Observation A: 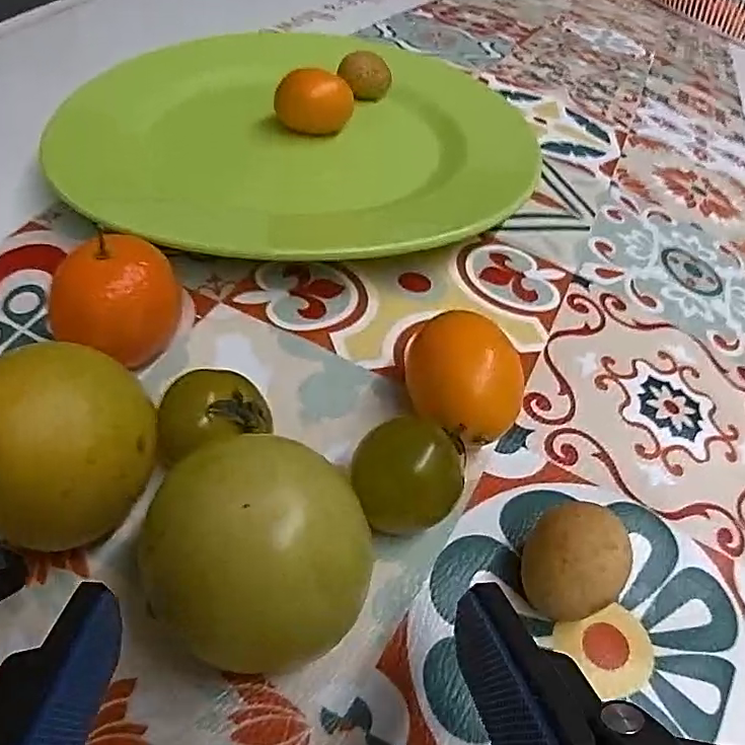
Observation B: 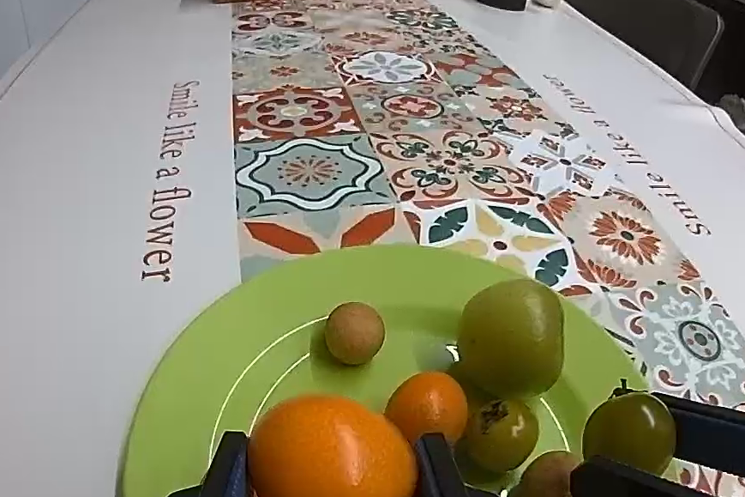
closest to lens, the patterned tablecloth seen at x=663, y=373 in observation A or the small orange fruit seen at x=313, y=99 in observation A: patterned tablecloth
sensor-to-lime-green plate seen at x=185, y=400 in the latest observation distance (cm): 20.6
